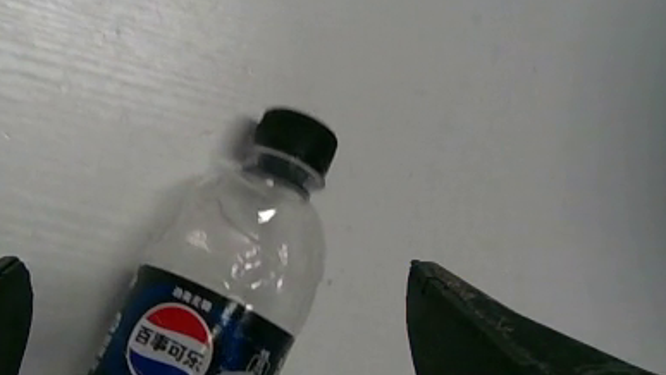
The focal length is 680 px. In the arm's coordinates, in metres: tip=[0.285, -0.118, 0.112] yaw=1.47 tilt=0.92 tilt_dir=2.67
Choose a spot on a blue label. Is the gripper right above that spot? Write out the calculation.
Blue label: pixel (190, 356)
Spot straight below the gripper: (107, 234)
Gap right in the picture ≈ 0.010 m
Gap up in the picture ≈ -0.031 m
Picture right, in the arm's axes = (cos(yaw), sin(yaw)) = (cos(1.47), sin(1.47)) = (0.101, 0.995)
Picture up, in the arm's axes = (-sin(yaw), cos(yaw)) = (-0.995, 0.101)
Move = gap right × picture right + gap up × picture up = 0.010 × (0.101, 0.995) + (-0.031) × (-0.995, 0.101) = (0.032, 0.007) m
Goal = tip + move = (0.285, -0.118) + (0.032, 0.007) = (0.317, -0.111) m
Length of the move = √(0.032² + 0.007²) = 0.033 m
Lined up (within 0.02 m)? 0.033 ≥ 0.02, so no
